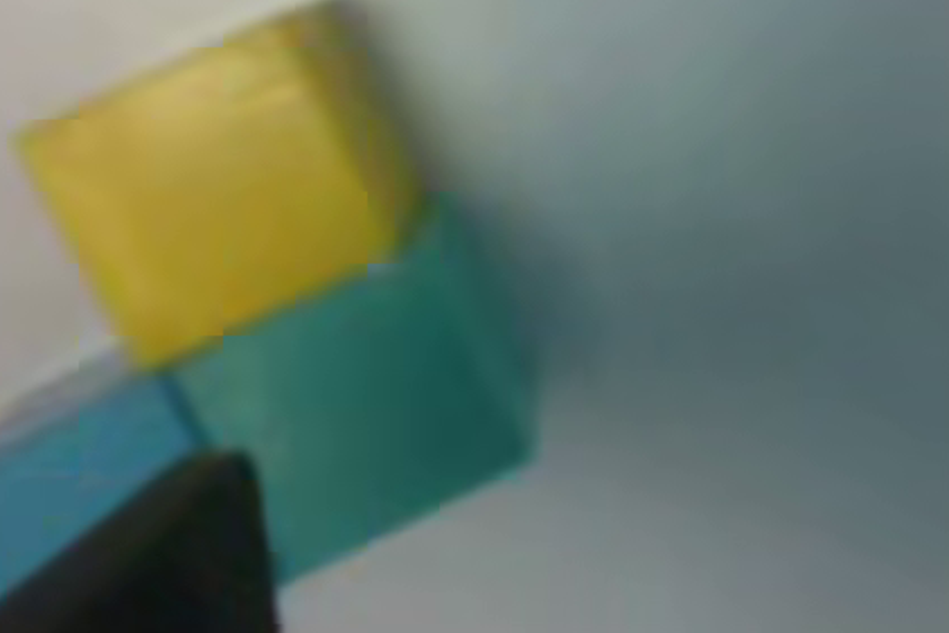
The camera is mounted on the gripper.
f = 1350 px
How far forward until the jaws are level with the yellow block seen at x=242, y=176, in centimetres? 7.9cm
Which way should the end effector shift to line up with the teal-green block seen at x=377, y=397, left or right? left
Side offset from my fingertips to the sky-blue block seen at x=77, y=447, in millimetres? left 86mm
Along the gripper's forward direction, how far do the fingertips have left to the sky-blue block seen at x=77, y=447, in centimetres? 6.7cm
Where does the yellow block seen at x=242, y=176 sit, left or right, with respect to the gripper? left
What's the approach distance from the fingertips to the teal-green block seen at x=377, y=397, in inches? 2.9in
